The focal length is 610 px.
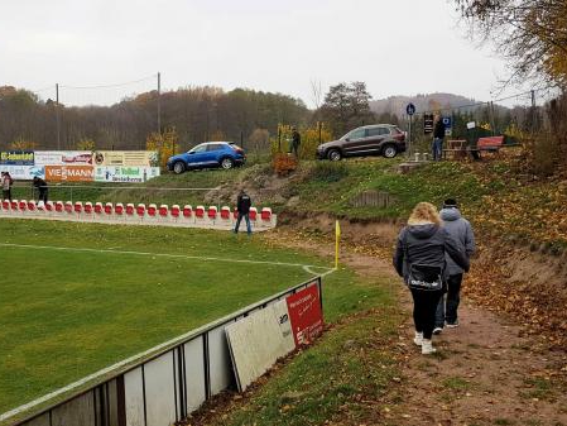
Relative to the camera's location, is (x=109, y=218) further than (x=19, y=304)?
Yes

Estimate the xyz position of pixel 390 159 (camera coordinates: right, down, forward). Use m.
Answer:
(4.99, -2.47, 28.45)

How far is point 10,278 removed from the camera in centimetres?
1602

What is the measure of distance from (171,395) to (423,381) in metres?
2.85

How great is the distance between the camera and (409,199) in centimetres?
2192

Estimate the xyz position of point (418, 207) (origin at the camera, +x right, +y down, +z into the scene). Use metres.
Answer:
(1.65, -0.06, 7.46)

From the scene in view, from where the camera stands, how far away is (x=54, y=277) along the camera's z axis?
1614 cm

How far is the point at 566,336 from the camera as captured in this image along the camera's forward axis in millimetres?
8586

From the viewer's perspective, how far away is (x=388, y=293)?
12598mm

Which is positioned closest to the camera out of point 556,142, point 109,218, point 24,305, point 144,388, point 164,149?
point 144,388

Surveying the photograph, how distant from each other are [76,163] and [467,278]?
31.1m

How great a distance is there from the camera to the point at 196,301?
42.6ft

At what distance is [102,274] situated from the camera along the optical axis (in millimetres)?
16371

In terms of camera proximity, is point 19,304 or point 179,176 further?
point 179,176

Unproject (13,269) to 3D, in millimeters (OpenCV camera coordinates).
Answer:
(-7874, 1656, 17426)

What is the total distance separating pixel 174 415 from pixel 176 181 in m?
26.7

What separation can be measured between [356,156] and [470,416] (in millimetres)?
24850

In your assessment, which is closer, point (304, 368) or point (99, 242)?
point (304, 368)

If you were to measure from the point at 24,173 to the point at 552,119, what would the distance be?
3423 cm

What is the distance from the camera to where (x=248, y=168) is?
31.3m

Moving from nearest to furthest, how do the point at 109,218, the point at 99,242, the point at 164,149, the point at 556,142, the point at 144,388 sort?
the point at 144,388 < the point at 556,142 < the point at 99,242 < the point at 109,218 < the point at 164,149

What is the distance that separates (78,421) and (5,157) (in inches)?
1616

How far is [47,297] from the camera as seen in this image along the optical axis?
537 inches
